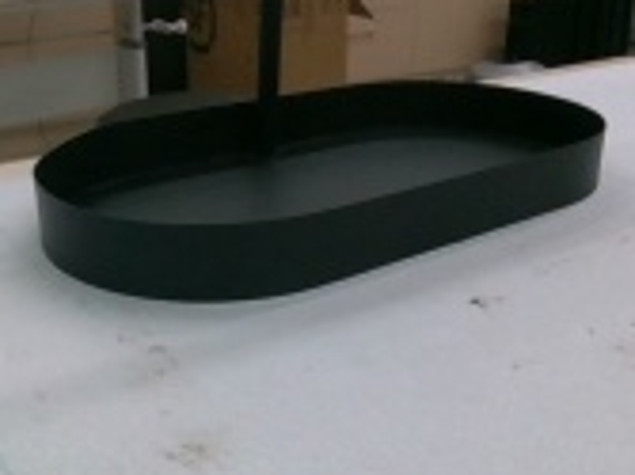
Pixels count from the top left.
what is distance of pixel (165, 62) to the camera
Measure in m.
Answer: about 2.683 metres
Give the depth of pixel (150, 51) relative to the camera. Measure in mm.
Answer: about 2630 millimetres
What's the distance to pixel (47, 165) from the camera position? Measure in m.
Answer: about 0.357 metres
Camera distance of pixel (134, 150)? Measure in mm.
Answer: about 413 millimetres
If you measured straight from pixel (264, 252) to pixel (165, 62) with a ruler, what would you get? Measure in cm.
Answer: about 250.7 centimetres
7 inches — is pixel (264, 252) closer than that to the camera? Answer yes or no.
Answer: no
